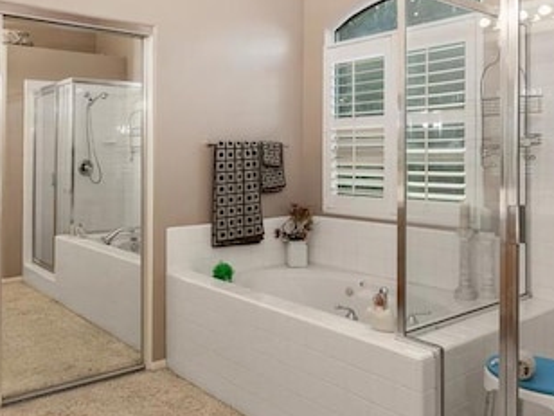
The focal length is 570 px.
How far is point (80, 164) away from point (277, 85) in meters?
1.50

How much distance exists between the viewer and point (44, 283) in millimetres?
3012

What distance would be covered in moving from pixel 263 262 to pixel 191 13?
1.69m

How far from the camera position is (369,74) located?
380 cm

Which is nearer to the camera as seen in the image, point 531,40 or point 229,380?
point 531,40

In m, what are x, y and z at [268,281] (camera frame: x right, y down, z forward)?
(-0.07, 0.47, 3.78)

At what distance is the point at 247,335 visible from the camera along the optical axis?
2.86m

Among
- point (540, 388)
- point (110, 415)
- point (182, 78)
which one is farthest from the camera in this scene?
point (182, 78)

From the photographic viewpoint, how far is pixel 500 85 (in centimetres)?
226

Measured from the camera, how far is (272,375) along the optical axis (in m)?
2.73

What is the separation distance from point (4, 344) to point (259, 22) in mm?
2515

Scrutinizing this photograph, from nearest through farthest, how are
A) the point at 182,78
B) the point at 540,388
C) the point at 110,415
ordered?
1. the point at 540,388
2. the point at 110,415
3. the point at 182,78

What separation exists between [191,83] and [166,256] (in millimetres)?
1064

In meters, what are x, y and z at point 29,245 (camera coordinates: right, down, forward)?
(-1.31, 0.20, 2.90)

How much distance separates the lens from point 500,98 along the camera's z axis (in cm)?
227

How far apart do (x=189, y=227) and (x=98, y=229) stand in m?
0.56

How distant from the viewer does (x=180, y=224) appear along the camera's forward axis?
348cm

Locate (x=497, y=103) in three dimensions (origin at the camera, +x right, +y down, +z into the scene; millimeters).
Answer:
(838, -410, 2309)

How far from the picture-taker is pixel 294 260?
13.1 ft

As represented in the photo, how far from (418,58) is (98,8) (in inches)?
66.6

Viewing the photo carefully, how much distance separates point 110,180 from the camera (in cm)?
326

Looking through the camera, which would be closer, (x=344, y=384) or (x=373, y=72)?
(x=344, y=384)

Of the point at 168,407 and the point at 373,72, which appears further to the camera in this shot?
the point at 373,72
